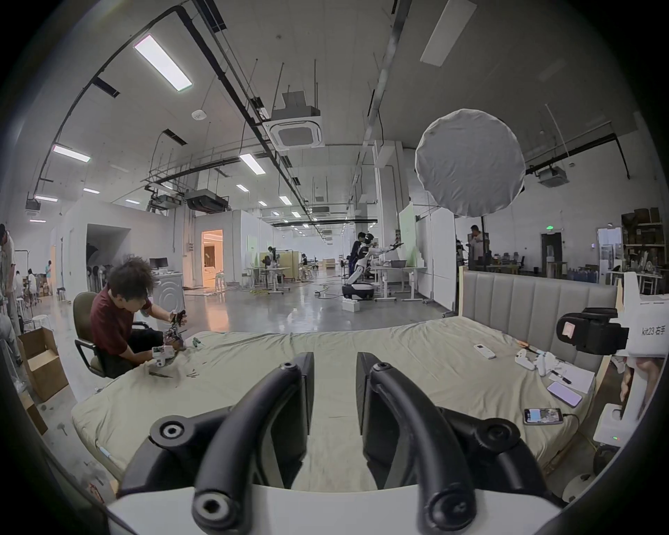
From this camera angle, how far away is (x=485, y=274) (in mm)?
1040

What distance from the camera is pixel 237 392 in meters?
0.587

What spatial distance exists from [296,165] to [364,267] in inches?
223.95

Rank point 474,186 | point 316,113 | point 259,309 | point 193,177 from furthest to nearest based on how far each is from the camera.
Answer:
point 193,177, point 259,309, point 316,113, point 474,186

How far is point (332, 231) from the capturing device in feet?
25.716

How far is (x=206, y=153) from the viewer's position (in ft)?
17.559

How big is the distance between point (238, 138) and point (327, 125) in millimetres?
2898

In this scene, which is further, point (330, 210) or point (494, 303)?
point (330, 210)

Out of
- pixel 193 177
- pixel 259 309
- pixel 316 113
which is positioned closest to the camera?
pixel 316 113

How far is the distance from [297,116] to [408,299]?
412.5cm

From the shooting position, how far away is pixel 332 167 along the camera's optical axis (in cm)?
755.5

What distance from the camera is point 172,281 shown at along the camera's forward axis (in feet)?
6.848

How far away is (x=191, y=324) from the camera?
2.751m

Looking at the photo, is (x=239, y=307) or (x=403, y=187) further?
(x=403, y=187)

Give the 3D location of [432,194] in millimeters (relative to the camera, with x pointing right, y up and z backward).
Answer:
(770, 582, -1380)

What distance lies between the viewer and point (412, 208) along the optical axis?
4.055 meters

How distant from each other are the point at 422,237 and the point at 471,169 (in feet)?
10.500

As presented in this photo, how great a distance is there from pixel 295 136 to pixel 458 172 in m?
3.073

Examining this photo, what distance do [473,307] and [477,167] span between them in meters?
0.978

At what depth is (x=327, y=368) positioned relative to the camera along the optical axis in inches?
31.40

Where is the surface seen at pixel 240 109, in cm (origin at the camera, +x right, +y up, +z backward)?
(-162.2, 274.6, -245.6)

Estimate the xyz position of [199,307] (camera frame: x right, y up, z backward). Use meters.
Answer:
(-3.177, -0.922, -3.902)

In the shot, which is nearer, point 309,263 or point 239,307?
point 239,307
